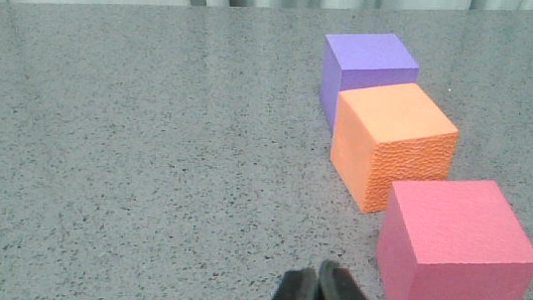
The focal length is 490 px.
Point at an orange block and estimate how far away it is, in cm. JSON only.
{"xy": [392, 135], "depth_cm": 29.6}
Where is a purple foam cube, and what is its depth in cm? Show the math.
Pixel: (359, 61)
Edge pixels: (321, 87), (400, 41)
Apparent size = sqrt((400 - 321)^2 + (87 - 41)^2) = 91 px
Real size ≈ 7.5 cm
Distance = focal length * real size / apparent size = 490 * 7.5 / 91 = 40.4 cm
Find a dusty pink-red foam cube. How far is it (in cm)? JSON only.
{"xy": [459, 260], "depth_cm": 22.4}
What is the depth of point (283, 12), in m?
0.581
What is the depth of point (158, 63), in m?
0.466
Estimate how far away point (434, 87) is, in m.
0.468
